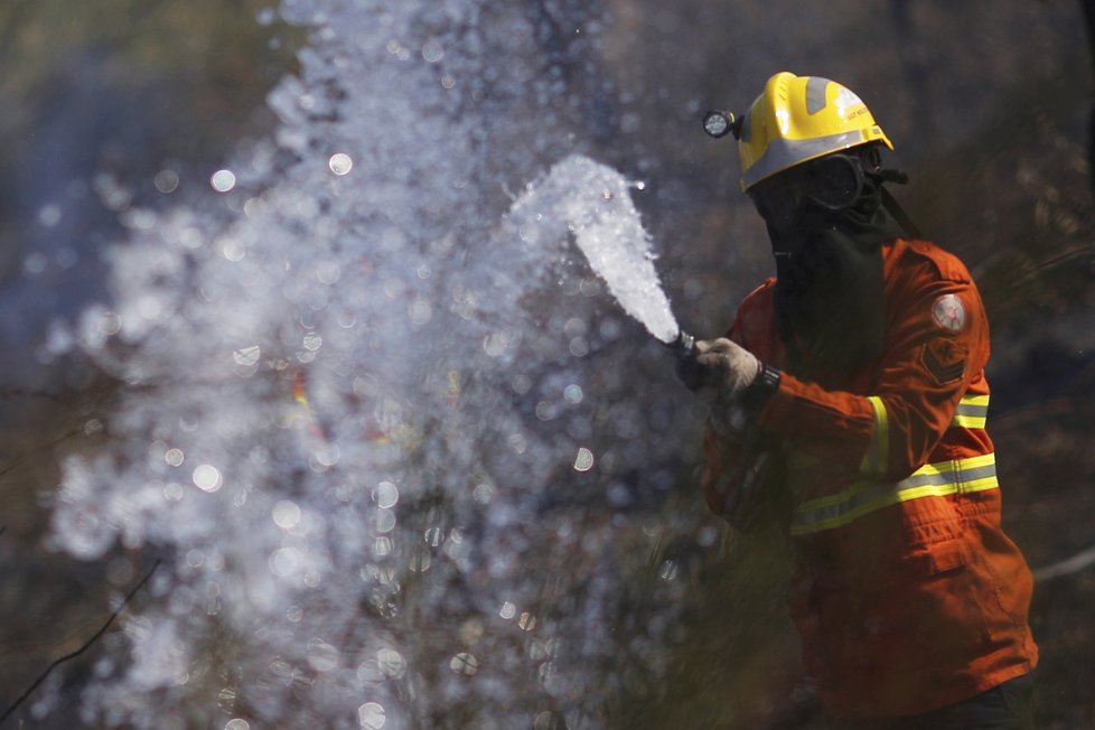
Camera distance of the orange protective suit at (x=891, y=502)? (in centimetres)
202.7 cm
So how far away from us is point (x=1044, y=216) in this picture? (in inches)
91.8 in
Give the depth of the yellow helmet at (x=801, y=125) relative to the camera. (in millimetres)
2145 mm
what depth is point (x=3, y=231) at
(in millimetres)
2735 mm
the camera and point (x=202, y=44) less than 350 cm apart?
yep
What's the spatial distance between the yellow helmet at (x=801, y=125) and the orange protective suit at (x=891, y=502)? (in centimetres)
69.4 cm
